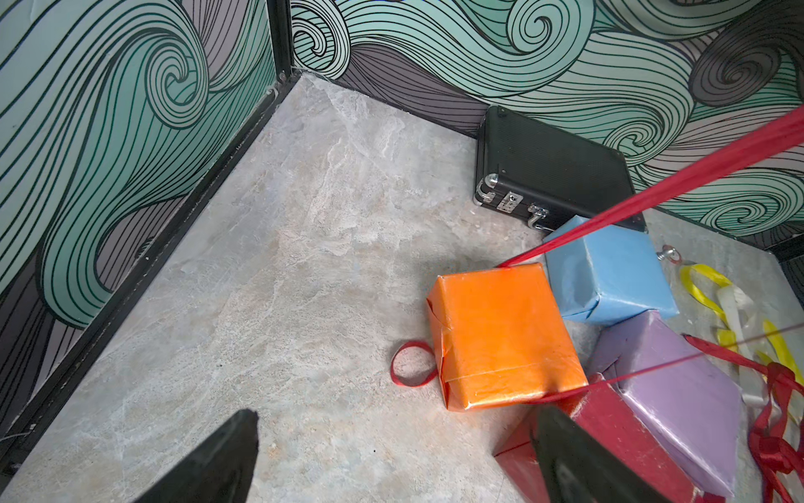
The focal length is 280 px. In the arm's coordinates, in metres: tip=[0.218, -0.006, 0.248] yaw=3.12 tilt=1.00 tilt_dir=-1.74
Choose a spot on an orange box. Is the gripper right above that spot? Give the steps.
Orange box: at (506, 357)
Going straight down, the gripper lands at: (345, 423)
Gap right in the picture ≈ 0.157 m
Gap up in the picture ≈ 0.056 m
Picture right, in the arm's axes = (cos(yaw), sin(yaw)) = (cos(3.12), sin(3.12)) = (-1.000, 0.022)
Picture up, in the arm's axes = (-sin(yaw), cos(yaw)) = (-0.022, -1.000)
Move = gap right × picture right + gap up × picture up = 0.157 × (-1.000, 0.022) + 0.056 × (-0.022, -1.000) = (-0.158, -0.053) m
Target = tip + move = (0.218, -0.006) + (-0.158, -0.053) = (0.060, -0.059) m
Distance to move = √((-0.158)² + (-0.053)²) = 0.167 m
Lined up (within 0.02 m)? 0.167 ≥ 0.02, so no
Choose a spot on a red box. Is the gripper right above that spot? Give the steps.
Red box: at (599, 411)
Going straight down, the gripper lands at: (345, 423)
Gap right in the picture ≈ 0.258 m
Gap up in the picture ≈ 0.010 m
Picture right, in the arm's axes = (cos(yaw), sin(yaw)) = (cos(3.12), sin(3.12)) = (-1.000, 0.022)
Picture up, in the arm's axes = (-sin(yaw), cos(yaw)) = (-0.022, -1.000)
Move = gap right × picture right + gap up × picture up = 0.258 × (-1.000, 0.022) + 0.010 × (-0.022, -1.000) = (-0.258, -0.004) m
Target = tip + move = (0.218, -0.006) + (-0.258, -0.004) = (-0.040, -0.010) m
Distance to move = √((-0.258)² + (-0.004)²) = 0.258 m
Lined up (within 0.02 m)? 0.258 ≥ 0.02, so no
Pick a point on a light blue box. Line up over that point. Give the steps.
Light blue box: at (604, 271)
Going straight down, the gripper lands at: (345, 423)
Gap right in the picture ≈ 0.330 m
Gap up in the picture ≈ 0.169 m
Picture right, in the arm's axes = (cos(yaw), sin(yaw)) = (cos(3.12), sin(3.12)) = (-1.000, 0.022)
Picture up, in the arm's axes = (-sin(yaw), cos(yaw)) = (-0.022, -1.000)
Move = gap right × picture right + gap up × picture up = 0.330 × (-1.000, 0.022) + 0.169 × (-0.022, -1.000) = (-0.334, -0.162) m
Target = tip + move = (0.218, -0.006) + (-0.334, -0.162) = (-0.116, -0.168) m
Distance to move = √((-0.334)² + (-0.162)²) = 0.371 m
Lined up to begin with (within 0.02 m)? 0.371 ≥ 0.02, so no
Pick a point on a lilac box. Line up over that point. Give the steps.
Lilac box: at (685, 400)
Going straight down, the gripper lands at: (345, 423)
Gap right in the picture ≈ 0.377 m
Gap up in the picture ≈ 0.020 m
Picture right, in the arm's axes = (cos(yaw), sin(yaw)) = (cos(3.12), sin(3.12)) = (-1.000, 0.022)
Picture up, in the arm's axes = (-sin(yaw), cos(yaw)) = (-0.022, -1.000)
Move = gap right × picture right + gap up × picture up = 0.377 × (-1.000, 0.022) + 0.020 × (-0.022, -1.000) = (-0.377, -0.012) m
Target = tip + move = (0.218, -0.006) + (-0.377, -0.012) = (-0.159, -0.018) m
Distance to move = √((-0.377)² + (-0.012)²) = 0.377 m
Lined up to begin with (within 0.02 m)? 0.377 ≥ 0.02, so no
